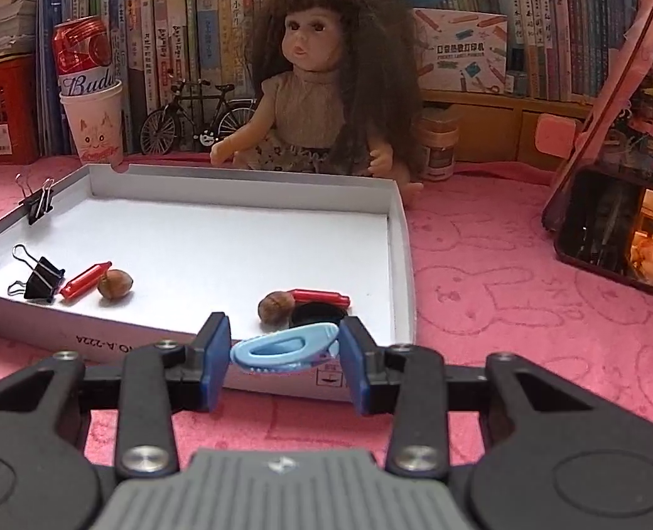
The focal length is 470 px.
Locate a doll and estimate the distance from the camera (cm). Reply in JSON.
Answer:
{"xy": [321, 90], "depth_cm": 44.2}

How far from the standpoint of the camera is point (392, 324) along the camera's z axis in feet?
0.926

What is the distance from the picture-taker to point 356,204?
0.411 metres

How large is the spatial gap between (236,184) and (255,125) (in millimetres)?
94

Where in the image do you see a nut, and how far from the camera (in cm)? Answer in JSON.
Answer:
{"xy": [115, 284], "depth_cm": 27.6}

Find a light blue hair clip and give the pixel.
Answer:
(284,347)

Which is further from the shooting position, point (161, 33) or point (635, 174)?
point (161, 33)

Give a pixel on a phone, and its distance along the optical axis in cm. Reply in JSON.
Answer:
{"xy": [651, 246], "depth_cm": 31.2}

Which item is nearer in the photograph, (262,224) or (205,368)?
(205,368)

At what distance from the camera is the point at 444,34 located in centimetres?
48.4

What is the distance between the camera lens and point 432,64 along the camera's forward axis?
50.2 cm

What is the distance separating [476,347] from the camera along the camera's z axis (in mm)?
266

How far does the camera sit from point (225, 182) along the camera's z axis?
0.414m

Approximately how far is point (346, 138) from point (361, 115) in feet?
0.094

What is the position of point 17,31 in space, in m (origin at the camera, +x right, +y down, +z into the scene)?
(-0.391, -0.290, 0.443)

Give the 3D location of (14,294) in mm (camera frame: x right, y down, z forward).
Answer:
(-214, 26, 273)

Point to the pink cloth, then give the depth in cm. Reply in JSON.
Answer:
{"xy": [510, 265], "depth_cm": 35.1}

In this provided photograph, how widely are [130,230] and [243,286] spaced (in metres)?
0.133

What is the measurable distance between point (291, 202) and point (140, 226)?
0.134 meters

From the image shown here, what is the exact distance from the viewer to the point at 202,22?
51.8cm

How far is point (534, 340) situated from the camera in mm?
271

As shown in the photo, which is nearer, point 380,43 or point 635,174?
point 635,174
